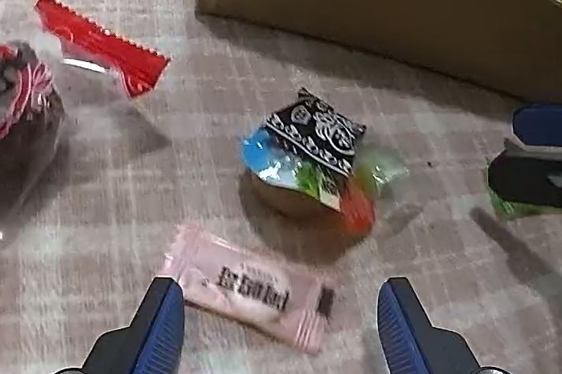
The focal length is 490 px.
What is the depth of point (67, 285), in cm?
11.8
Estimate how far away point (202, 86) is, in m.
0.168
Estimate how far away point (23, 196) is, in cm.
12.5
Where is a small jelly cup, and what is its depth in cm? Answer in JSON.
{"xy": [290, 181], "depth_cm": 12.8}
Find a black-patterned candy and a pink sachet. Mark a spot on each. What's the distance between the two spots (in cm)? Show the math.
Black-patterned candy: pixel (317, 133), depth ≈ 14.4 cm
Pink sachet: pixel (255, 291), depth ≈ 13.2 cm
Offset across the image ≈ 4.8 cm
Depth offset = 14.4 − 13.2 = 1.2 cm
Straight-line distance = √(offset across the image² + depth offset²) = √(4.8² + 1.2²) = 4.9 cm
